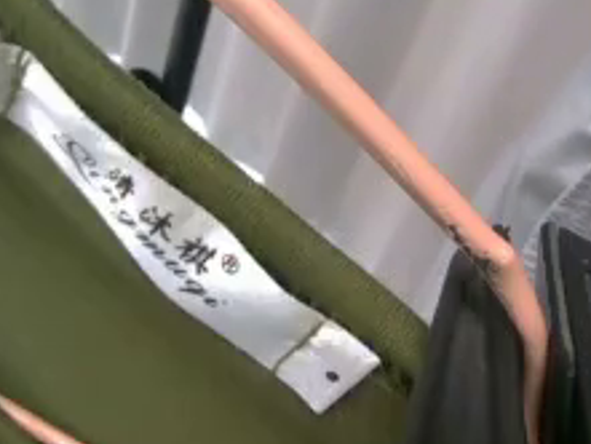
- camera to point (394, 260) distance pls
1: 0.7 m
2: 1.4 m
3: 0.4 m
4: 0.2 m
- 2
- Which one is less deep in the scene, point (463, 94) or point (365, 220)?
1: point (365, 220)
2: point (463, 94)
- 2
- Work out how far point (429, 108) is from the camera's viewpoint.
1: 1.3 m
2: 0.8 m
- 1
